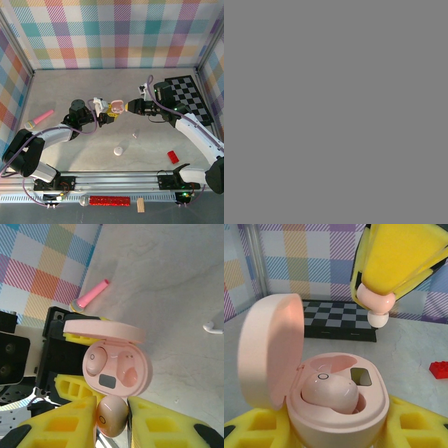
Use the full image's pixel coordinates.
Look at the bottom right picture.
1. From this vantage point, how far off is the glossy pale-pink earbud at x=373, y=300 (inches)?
3.8 in or so.
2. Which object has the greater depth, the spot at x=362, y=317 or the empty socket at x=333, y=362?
The spot at x=362, y=317, I'd say.
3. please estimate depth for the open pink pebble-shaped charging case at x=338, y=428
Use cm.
5.4 cm, roughly.
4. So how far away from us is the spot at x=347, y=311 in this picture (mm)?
About 563 mm from the camera.
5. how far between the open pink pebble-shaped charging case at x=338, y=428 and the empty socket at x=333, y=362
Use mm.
Somewhere around 47 mm.
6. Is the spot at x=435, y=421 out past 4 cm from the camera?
yes
